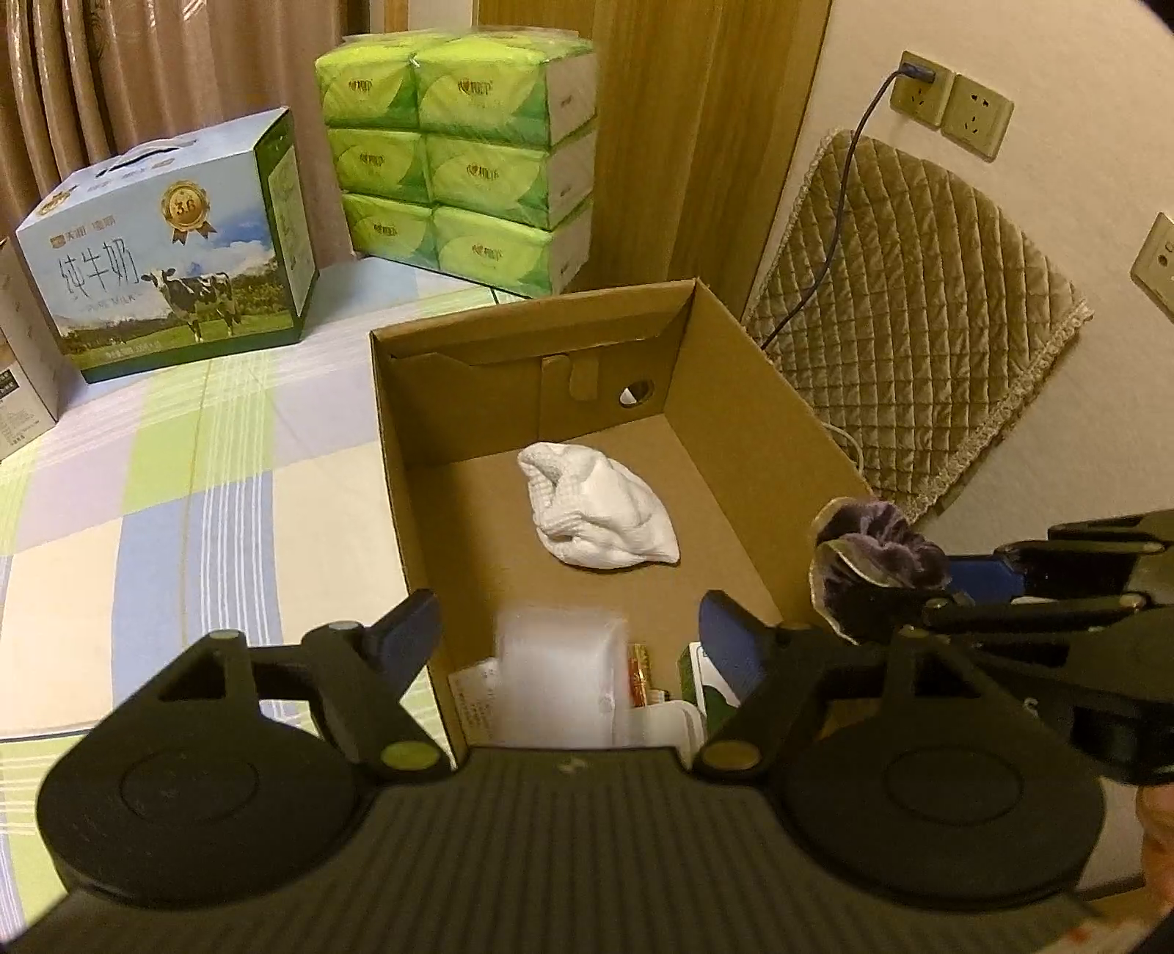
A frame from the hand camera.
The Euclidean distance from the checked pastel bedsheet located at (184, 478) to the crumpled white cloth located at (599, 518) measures 13.0 inches.
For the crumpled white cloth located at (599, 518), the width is 3.3 inches.
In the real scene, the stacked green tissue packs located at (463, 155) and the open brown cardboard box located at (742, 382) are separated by 12.3 inches, point to point.
